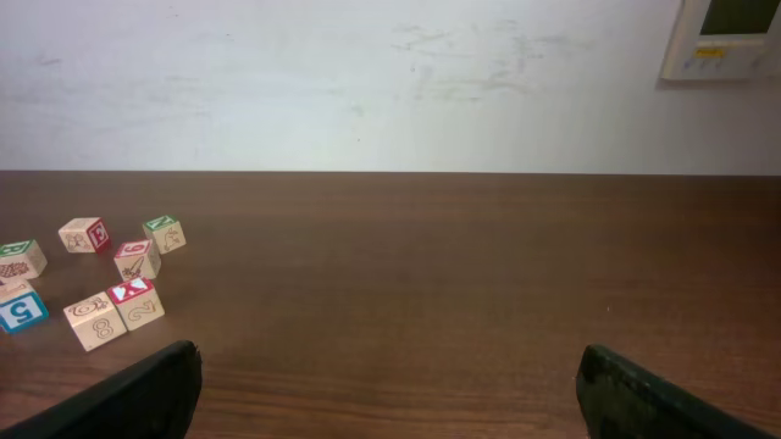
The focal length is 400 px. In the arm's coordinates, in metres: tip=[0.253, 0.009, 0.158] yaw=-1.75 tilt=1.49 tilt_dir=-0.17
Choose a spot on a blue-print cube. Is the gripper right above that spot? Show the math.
Blue-print cube: at (22, 310)
Going straight down, the gripper lands: below the image
Gap right in the image ≈ -0.322 m
Gap up in the image ≈ 0.189 m
Image right, in the arm's axes = (cos(yaw), sin(yaw)) = (cos(-1.75), sin(-1.75)) = (-0.178, -0.984)
Image up, in the arm's axes = (-sin(yaw), cos(yaw)) = (0.984, -0.178)
Move = gap right × image right + gap up × image up = -0.322 × (-0.178, -0.984) + 0.189 × (0.984, -0.178) = (0.243, 0.283) m
Goal = tip + move = (0.253, 0.009) + (0.243, 0.283) = (0.496, 0.292) m
Distance to move = √(0.243² + 0.283²) = 0.373 m
Lined up (within 0.02 m)? 0.373 ≥ 0.02, so no
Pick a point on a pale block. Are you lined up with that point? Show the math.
Pale block: at (93, 317)
Going straight down, the gripper lands: below the image
Gap right in the image ≈ -0.238 m
Gap up in the image ≈ 0.164 m
Image right, in the arm's axes = (cos(yaw), sin(yaw)) = (cos(-1.75), sin(-1.75)) = (-0.178, -0.984)
Image up, in the arm's axes = (-sin(yaw), cos(yaw)) = (0.984, -0.178)
Move = gap right × image right + gap up × image up = -0.238 × (-0.178, -0.984) + 0.164 × (0.984, -0.178) = (0.204, 0.205) m
Goal = tip + move = (0.253, 0.009) + (0.204, 0.205) = (0.457, 0.214) m
Distance to move = √(0.204² + 0.205²) = 0.289 m
Lined up (within 0.02 m)? 0.289 ≥ 0.02, so no
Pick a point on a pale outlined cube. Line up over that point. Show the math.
Pale outlined cube: at (137, 260)
Going straight down, the gripper lands: below the image
Gap right in the image ≈ -0.254 m
Gap up in the image ≈ 0.251 m
Image right, in the arm's axes = (cos(yaw), sin(yaw)) = (cos(-1.75), sin(-1.75)) = (-0.178, -0.984)
Image up, in the arm's axes = (-sin(yaw), cos(yaw)) = (0.984, -0.178)
Move = gap right × image right + gap up × image up = -0.254 × (-0.178, -0.984) + 0.251 × (0.984, -0.178) = (0.292, 0.205) m
Goal = tip + move = (0.253, 0.009) + (0.292, 0.205) = (0.545, 0.214) m
Distance to move = √(0.292² + 0.205²) = 0.357 m
Lined up before moving (within 0.02 m)? 0.357 ≥ 0.02, so no
